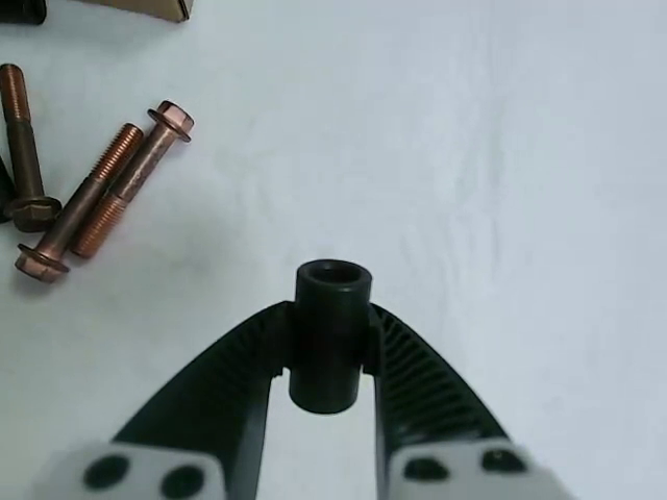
1. Work out how far pixel (229, 349) is from the camera's viewpoint. Round it.
Roughly 4 inches.
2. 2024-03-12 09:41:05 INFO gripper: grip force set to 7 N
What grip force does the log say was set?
The log says the grip force was set to 7 N.
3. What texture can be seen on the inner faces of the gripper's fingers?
They have a row of raised ridges.
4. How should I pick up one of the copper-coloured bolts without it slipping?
Grip it across the shank.
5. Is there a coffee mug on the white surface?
No, there isn't.
6. Is the black sleeve @ (330, 314) further away from the camera than pixel (577, 215)?
No.
